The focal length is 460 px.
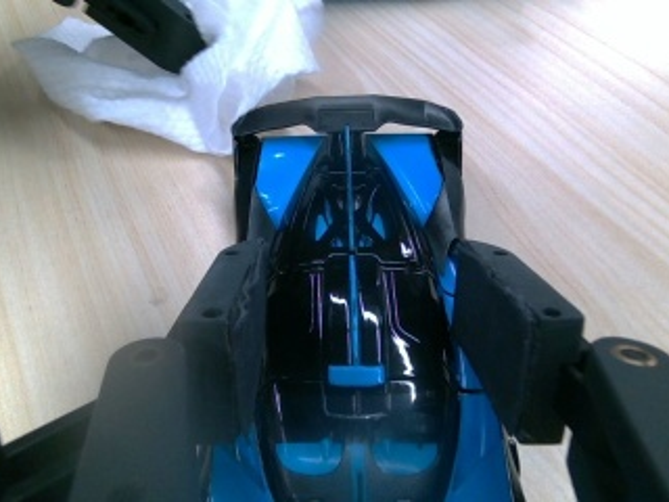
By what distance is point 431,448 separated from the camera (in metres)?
0.082

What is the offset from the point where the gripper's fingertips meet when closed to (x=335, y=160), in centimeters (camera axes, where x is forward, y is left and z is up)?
(0.7, 0.6, 3.0)

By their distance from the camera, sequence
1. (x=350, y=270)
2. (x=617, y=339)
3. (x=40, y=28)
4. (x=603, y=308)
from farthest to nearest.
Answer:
(x=40, y=28)
(x=603, y=308)
(x=350, y=270)
(x=617, y=339)

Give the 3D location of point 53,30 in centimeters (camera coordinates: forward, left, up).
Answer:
(21.8, 13.8, 10.9)

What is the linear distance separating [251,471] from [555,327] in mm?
57

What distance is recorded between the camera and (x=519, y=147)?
177 mm

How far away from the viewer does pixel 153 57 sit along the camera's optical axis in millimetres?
163

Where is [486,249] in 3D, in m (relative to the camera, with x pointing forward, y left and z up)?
(0.089, -0.029, 0.000)

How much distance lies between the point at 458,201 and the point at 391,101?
1.55 inches

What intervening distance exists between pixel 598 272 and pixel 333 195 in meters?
0.095

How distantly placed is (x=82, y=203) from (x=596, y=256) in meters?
0.182

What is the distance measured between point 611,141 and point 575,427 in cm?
15.0

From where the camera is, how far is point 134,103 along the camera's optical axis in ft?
0.578

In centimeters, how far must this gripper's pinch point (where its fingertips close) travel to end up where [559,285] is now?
7.3

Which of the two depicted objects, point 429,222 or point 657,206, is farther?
point 657,206

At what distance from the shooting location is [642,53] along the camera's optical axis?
207 mm

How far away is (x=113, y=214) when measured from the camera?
0.163 m

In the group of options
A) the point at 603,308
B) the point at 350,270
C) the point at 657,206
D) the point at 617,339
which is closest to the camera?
the point at 617,339

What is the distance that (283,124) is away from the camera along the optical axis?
13.0 cm

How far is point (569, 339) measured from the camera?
2.66 inches

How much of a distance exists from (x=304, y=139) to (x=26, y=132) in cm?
13.6

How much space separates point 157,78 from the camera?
6.88 inches

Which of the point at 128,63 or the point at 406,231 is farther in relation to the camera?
the point at 128,63

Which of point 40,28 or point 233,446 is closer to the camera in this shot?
point 233,446

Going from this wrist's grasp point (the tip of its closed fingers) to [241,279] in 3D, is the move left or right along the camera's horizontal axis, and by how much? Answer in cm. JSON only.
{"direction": "left", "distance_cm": 2.2}

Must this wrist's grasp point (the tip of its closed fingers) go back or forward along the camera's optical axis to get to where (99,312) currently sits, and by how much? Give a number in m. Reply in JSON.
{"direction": "forward", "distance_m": 0.030}

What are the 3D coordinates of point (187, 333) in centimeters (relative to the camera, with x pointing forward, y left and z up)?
(6.7, 2.2, -1.2)
